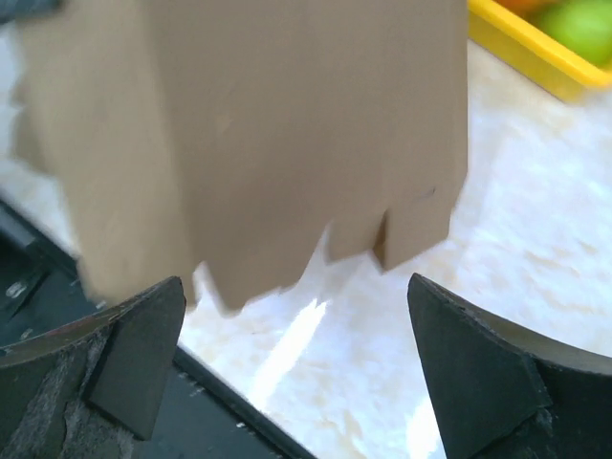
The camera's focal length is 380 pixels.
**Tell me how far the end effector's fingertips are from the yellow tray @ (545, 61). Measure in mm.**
Around 343 millimetres

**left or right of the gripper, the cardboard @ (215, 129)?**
Left

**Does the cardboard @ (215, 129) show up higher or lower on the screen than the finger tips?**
Higher

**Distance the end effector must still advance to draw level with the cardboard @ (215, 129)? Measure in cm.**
Around 7.0 centimetres

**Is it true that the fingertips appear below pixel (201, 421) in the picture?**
No

